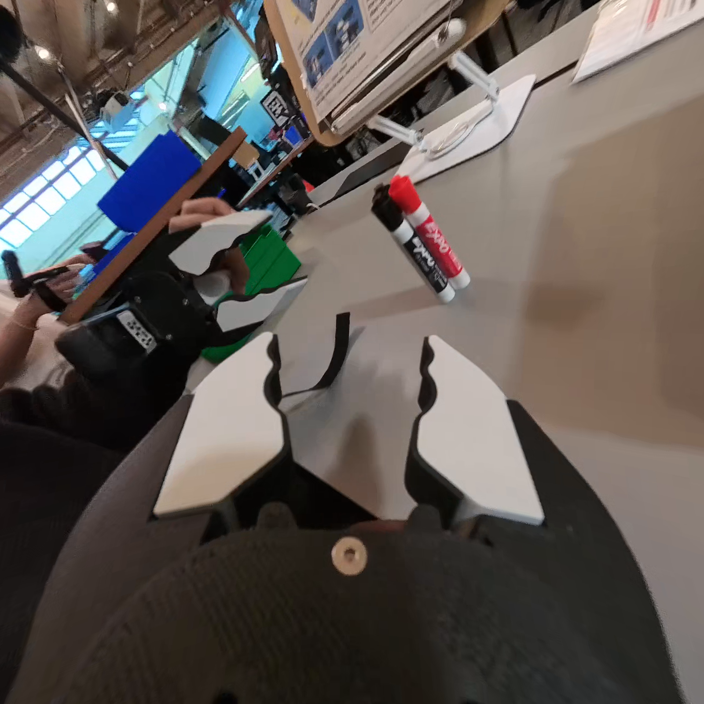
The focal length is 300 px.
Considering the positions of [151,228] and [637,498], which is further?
[151,228]

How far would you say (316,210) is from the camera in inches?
32.84

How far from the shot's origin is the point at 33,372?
0.826m

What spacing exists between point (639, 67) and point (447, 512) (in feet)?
1.588

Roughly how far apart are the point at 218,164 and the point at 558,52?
82.7 centimetres

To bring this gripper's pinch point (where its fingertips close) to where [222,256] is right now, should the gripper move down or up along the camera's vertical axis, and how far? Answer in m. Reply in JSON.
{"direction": "up", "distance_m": 0.075}

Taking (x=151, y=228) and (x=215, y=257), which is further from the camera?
(x=151, y=228)

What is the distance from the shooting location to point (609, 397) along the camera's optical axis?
0.166 metres

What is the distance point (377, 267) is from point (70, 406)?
1.351 ft

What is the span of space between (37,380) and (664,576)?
48.35 inches

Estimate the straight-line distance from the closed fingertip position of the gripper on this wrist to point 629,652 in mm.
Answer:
121

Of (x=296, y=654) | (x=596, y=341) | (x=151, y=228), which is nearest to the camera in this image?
(x=296, y=654)

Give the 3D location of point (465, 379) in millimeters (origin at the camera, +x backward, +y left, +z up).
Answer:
(-100, -38, -9)

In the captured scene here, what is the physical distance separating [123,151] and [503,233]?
21.968 ft

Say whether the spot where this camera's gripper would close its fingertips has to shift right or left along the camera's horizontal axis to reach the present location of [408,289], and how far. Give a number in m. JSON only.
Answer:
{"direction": "right", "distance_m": 0.066}

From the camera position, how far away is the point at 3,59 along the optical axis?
137.4 cm

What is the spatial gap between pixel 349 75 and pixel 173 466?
0.524 m

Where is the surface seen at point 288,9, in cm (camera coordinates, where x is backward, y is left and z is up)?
(-41.8, 8.9, 48.5)

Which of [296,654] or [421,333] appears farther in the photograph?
[421,333]

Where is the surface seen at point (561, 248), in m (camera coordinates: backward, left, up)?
(-0.242, -0.172, 0.084)

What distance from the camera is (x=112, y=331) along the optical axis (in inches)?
8.52

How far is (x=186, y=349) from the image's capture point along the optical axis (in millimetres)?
282

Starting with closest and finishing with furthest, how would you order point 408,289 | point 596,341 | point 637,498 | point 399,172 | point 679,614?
point 679,614 < point 637,498 < point 596,341 < point 408,289 < point 399,172

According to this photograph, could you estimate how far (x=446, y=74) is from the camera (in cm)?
172.2

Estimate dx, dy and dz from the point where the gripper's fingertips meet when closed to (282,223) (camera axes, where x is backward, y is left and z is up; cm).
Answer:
(-81.8, 22.5, 41.3)

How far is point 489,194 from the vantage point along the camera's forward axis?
1.133 ft

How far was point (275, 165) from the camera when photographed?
8.672 feet
